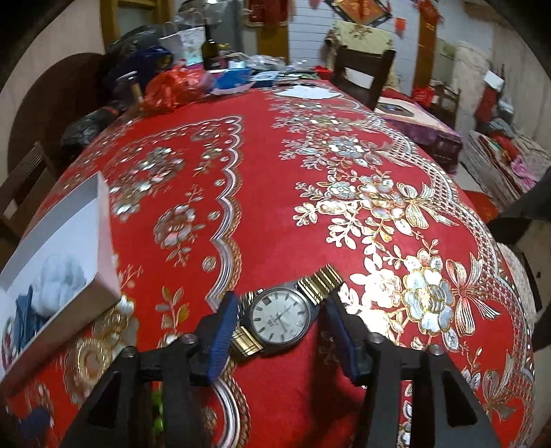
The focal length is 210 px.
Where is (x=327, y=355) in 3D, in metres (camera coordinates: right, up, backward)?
(0.029, -0.063, -0.107)

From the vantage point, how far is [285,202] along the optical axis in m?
0.18

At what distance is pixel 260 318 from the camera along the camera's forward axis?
0.360 feet

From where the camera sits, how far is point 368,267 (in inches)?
5.55

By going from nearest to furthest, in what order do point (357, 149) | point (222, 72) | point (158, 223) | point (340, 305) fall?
1. point (340, 305)
2. point (158, 223)
3. point (357, 149)
4. point (222, 72)

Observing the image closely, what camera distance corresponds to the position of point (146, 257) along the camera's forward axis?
0.15 metres

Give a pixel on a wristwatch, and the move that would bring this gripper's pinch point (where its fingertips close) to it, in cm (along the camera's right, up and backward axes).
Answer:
(281, 319), offset (0.1, -0.3, 1.9)

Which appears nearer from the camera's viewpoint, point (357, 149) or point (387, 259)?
point (387, 259)

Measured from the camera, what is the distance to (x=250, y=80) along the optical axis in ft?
1.63

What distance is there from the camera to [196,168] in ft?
0.76

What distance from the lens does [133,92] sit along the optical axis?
0.46 meters

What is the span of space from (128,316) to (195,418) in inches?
4.62

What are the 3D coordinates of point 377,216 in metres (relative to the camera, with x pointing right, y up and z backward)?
(0.088, 0.025, -0.171)

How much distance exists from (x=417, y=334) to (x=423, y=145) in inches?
75.03

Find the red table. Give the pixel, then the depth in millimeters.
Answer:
(269,193), 193 millimeters

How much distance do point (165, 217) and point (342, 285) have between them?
165 mm

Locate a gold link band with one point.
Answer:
(322, 279)

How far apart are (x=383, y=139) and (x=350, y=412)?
1.122 feet

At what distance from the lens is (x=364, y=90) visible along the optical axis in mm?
483
